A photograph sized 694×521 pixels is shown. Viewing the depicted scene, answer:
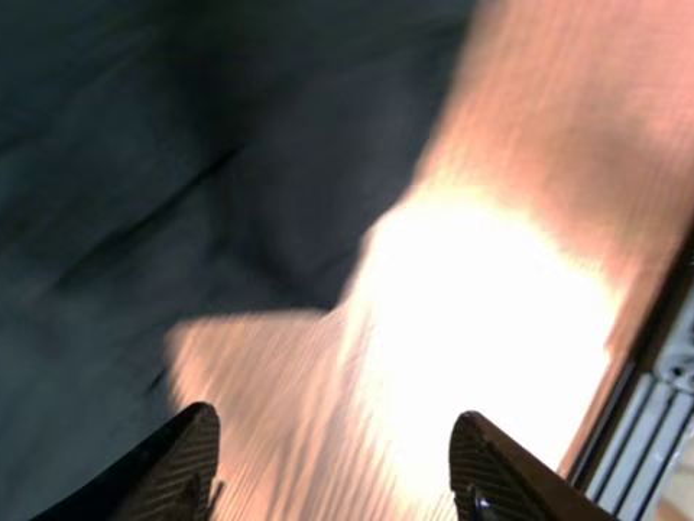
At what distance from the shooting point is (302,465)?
0.977 feet

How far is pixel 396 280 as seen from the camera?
295mm

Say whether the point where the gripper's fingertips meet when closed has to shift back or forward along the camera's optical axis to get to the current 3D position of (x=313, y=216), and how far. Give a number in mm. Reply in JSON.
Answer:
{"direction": "forward", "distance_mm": 183}

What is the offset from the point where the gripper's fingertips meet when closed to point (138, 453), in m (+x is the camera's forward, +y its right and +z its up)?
(-0.025, -0.029, 0.005)

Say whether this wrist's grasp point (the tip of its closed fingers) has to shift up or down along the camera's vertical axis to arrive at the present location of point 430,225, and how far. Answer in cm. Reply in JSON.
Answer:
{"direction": "up", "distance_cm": 5.6}

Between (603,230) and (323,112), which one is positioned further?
(603,230)

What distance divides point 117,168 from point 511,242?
0.24 meters

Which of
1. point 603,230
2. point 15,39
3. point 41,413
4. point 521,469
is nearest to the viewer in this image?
point 521,469

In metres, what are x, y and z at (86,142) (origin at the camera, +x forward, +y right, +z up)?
(0.249, -0.140, 0.063)

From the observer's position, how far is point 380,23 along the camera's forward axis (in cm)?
27.2

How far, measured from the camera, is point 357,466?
306mm

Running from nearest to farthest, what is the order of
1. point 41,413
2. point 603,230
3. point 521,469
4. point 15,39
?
point 521,469, point 15,39, point 41,413, point 603,230

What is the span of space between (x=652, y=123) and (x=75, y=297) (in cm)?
37.9

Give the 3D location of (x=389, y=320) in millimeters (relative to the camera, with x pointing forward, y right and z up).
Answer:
(297, 27, -38)

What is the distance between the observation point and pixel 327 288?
28.6 centimetres

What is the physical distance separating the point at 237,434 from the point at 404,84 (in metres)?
0.23

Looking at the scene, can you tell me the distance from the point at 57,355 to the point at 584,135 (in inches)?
13.76

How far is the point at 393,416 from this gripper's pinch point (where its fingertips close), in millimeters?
224

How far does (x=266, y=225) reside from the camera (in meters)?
0.27

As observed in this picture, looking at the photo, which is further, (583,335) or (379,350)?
(583,335)

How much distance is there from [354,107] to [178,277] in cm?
14.2

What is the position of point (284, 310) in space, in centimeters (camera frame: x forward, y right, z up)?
(28.2, -3.8, -3.0)

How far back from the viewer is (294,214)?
10.87 inches

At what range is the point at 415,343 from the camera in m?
0.30

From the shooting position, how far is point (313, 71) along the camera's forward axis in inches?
10.55

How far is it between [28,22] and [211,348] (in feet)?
0.65
